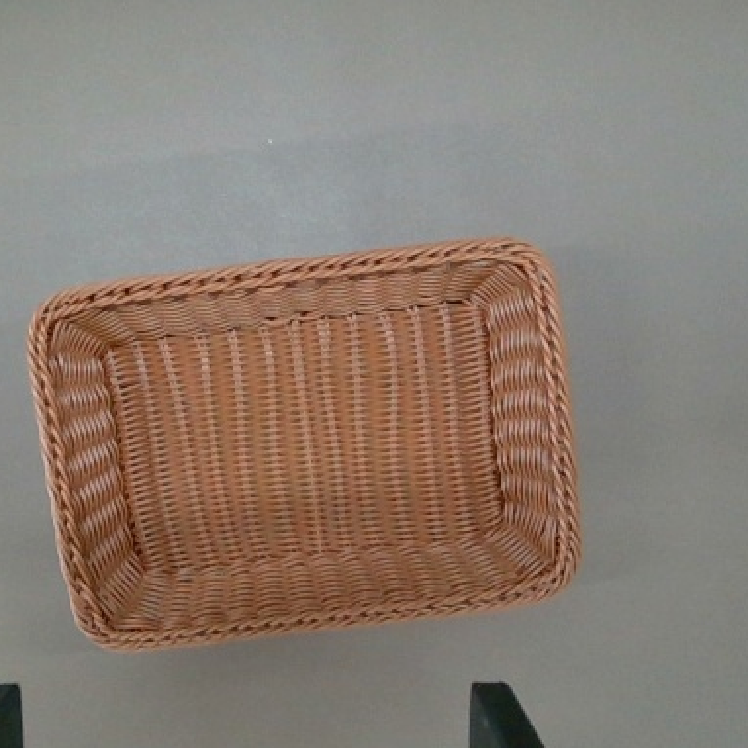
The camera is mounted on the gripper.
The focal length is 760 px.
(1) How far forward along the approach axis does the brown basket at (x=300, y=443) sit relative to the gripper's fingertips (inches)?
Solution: Looks like 15.1 in.
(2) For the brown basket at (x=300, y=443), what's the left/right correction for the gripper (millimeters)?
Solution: 13 mm right, roughly.
